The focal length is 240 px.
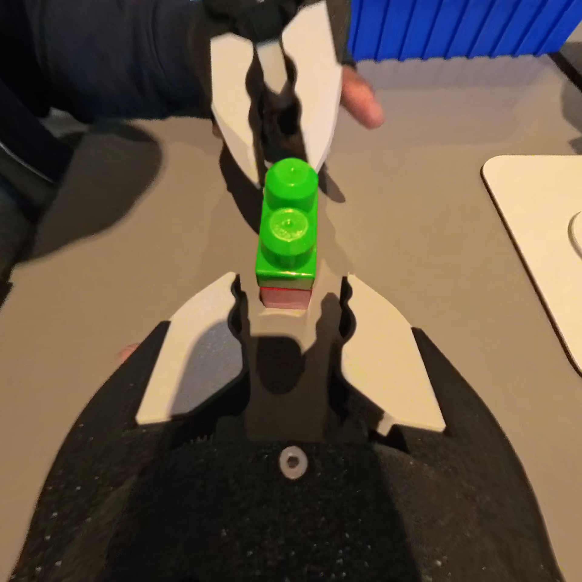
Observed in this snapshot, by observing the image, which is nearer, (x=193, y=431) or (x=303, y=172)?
(x=193, y=431)

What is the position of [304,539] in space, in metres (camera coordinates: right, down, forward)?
(0.002, 0.041, 0.041)

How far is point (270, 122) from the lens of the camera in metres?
0.211

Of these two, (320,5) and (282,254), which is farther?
(320,5)

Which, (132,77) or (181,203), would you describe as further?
(132,77)

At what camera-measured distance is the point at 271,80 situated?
0.168 meters

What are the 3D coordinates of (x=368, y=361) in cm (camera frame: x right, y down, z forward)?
(2.5, 2.3, 7.8)

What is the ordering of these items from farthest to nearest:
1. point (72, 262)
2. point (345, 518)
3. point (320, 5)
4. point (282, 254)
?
1. point (72, 262)
2. point (320, 5)
3. point (282, 254)
4. point (345, 518)

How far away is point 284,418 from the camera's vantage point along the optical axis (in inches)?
5.78

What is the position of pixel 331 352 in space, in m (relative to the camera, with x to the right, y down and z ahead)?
(0.027, 0.042, 0.164)

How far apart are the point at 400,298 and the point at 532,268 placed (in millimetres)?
108

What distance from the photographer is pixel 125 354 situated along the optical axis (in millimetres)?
162

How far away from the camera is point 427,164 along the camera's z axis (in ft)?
0.805

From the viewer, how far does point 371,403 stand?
0.066 metres

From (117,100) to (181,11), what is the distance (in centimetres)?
10.7

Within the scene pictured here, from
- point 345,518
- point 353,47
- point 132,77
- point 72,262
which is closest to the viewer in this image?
point 345,518

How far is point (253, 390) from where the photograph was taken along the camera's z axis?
6.05 inches

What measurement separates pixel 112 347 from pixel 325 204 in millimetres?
200

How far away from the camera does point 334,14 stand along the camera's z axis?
5.20 inches

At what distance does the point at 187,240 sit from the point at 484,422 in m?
0.210

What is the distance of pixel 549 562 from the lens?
43 millimetres

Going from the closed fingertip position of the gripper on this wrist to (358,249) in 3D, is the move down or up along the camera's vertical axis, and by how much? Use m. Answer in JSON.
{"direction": "up", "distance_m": 0.026}

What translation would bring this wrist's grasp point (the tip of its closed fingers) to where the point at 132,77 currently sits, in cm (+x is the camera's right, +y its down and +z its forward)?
(-16.0, -20.6, 10.1)

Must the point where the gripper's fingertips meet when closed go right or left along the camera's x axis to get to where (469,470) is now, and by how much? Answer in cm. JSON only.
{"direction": "right", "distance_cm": 3.9}

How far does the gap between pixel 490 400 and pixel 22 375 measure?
295mm

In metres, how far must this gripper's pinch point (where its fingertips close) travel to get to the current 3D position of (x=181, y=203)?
0.145

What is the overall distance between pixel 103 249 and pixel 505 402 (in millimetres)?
307
